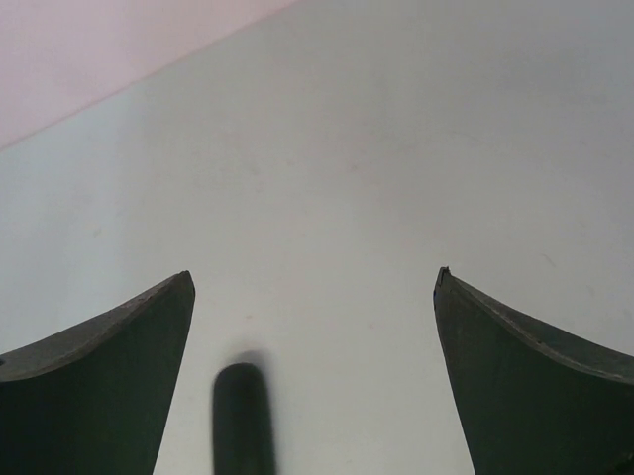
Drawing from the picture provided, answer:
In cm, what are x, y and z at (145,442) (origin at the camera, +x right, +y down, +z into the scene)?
(-4.4, 5.2, 10.8)

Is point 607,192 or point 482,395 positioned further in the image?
point 607,192

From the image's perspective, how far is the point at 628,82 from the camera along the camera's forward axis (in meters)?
0.404

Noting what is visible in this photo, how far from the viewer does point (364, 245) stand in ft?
1.512

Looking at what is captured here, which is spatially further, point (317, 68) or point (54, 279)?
point (54, 279)

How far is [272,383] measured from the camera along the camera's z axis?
452mm

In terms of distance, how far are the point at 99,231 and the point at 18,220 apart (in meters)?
0.217

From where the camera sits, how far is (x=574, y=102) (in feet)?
1.374

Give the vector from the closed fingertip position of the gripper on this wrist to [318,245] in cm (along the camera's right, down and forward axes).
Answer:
(0.3, -0.8, 33.3)

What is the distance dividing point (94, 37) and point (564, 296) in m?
0.707

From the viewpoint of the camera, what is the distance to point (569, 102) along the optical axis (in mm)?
421

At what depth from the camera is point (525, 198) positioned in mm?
409

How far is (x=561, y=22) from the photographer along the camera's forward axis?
45.1cm

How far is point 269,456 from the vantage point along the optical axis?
420 mm

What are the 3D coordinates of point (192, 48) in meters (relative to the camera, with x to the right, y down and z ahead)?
(-0.199, -0.301, 0.678)

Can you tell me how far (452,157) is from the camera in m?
0.452

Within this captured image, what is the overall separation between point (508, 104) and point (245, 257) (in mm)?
339

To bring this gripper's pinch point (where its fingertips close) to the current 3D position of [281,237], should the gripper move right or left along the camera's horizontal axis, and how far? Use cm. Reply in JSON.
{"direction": "left", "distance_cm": 4.0}

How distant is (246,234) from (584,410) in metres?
0.480

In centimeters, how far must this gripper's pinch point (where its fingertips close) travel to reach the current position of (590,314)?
31.7

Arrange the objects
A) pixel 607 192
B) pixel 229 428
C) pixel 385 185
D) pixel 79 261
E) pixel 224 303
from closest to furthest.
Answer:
1. pixel 607 192
2. pixel 229 428
3. pixel 385 185
4. pixel 224 303
5. pixel 79 261

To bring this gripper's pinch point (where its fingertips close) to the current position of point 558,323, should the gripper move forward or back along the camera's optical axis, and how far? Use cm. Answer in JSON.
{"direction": "forward", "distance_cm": 21.6}

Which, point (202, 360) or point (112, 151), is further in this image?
point (112, 151)

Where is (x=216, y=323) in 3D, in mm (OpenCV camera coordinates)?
(-119, 101, 504)

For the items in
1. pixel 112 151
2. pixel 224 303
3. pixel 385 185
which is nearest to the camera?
pixel 385 185

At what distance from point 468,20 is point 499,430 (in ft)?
1.701

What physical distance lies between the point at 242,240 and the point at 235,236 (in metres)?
0.014
